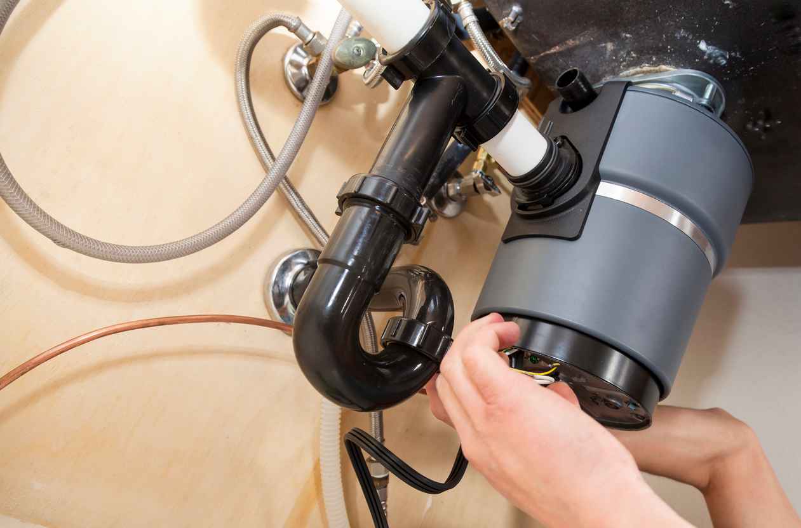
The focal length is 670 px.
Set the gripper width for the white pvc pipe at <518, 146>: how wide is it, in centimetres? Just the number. 3.7
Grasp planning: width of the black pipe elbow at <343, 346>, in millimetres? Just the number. 107
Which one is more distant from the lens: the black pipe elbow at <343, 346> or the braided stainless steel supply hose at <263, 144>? braided stainless steel supply hose
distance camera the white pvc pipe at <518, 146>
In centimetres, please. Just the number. 48.9
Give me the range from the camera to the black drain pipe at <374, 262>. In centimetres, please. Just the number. 42.4
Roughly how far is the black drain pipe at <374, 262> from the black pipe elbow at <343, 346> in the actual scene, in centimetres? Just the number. 5.6
